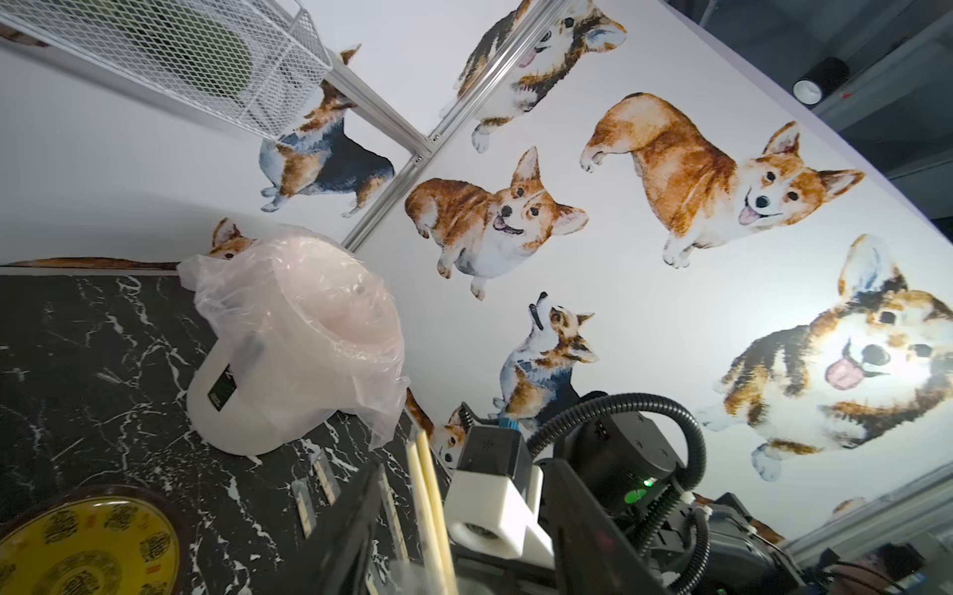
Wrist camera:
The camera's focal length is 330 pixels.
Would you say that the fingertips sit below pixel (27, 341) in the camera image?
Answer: Yes.
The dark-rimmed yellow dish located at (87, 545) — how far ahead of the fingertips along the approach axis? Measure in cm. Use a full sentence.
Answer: Along the gripper's pointing direction, the dark-rimmed yellow dish located at (87, 545) lies ahead of the fingertips by 11.0 centimeters.
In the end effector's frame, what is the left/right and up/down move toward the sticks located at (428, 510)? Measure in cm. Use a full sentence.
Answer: To line the gripper up with the sticks located at (428, 510) in its own frame, it should move 1.3 centimeters left and 2.8 centimeters down.
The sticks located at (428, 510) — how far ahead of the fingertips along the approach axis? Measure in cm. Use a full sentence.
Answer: Along the gripper's pointing direction, the sticks located at (428, 510) lies ahead of the fingertips by 0.8 centimeters.
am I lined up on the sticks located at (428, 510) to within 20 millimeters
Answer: no
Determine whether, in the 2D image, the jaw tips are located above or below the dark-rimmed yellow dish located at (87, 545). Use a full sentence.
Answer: The jaw tips appear above the dark-rimmed yellow dish located at (87, 545) in the 2D image.
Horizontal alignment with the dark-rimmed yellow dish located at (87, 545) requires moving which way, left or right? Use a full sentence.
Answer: With respect to the fingers, the dark-rimmed yellow dish located at (87, 545) is located on the left.
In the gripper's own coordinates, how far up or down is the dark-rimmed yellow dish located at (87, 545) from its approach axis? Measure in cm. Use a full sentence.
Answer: The TCP, moving up or down in the gripper's frame to center on the dark-rimmed yellow dish located at (87, 545), needs to go 24.4 centimeters down.
